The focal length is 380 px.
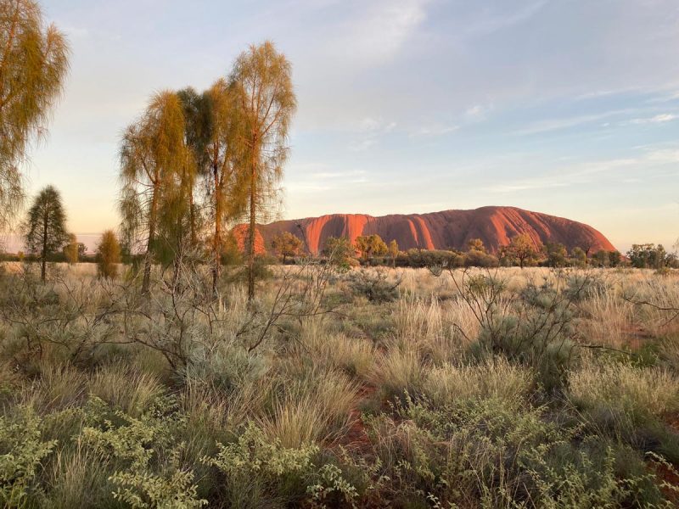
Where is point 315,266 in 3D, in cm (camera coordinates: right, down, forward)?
(-38, 20, 608)

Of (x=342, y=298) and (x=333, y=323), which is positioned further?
(x=342, y=298)

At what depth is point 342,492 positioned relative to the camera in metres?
2.43

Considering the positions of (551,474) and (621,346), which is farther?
(621,346)

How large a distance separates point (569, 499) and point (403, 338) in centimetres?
390

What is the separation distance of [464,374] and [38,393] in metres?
4.00

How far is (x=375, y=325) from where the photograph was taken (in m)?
8.27

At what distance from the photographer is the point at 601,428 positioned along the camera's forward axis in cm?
320

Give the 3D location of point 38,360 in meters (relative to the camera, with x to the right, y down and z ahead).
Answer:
(-3.59, 1.26, 4.57)

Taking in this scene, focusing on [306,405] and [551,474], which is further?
[306,405]

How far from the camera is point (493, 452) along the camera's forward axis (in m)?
2.54

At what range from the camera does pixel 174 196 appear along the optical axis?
46.9 ft

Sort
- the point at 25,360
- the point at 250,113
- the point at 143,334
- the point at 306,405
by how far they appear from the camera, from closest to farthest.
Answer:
the point at 306,405
the point at 25,360
the point at 143,334
the point at 250,113

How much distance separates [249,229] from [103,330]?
773 cm

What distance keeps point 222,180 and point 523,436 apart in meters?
13.7

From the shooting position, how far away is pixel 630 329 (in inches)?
291

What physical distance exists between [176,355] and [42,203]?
20521 mm

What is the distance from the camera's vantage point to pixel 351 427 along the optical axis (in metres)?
3.53

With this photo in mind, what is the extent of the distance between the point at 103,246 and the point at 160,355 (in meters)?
23.3

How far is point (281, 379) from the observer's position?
3955mm

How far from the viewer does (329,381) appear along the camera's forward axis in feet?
13.0

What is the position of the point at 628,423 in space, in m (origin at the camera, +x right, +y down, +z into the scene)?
(2.32, 1.36, 3.07)

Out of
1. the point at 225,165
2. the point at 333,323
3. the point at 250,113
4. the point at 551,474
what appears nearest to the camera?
the point at 551,474
